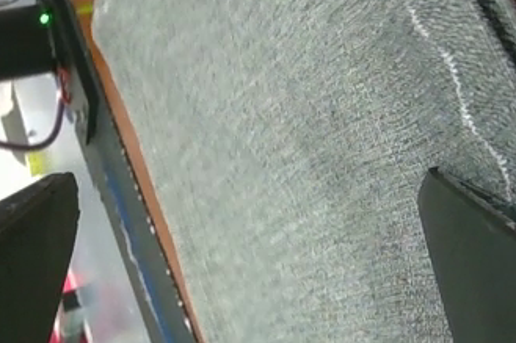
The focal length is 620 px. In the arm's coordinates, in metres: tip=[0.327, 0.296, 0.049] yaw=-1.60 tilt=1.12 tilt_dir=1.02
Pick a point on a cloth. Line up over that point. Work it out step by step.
Cloth: at (314, 39)
Where the gripper would land: (378, 146)
Error right in the image ≈ -0.033 m
Error up in the image ≈ 0.021 m
Image right, in the arm's axes = (cos(yaw), sin(yaw)) = (cos(-1.60), sin(-1.60)) = (-0.029, -1.000)
Image up, in the arm's axes = (-sin(yaw), cos(yaw)) = (1.000, -0.029)
Move = error right × image right + error up × image up = -0.033 × (-0.029, -1.000) + 0.021 × (1.000, -0.029) = (0.022, 0.032) m
New position = tip + move = (0.327, 0.296) + (0.022, 0.032) = (0.349, 0.328) m
Distance to move = √(0.022² + 0.032²) = 0.039 m
Lined up to begin with (within 0.02 m)? 0.039 ≥ 0.02, so no
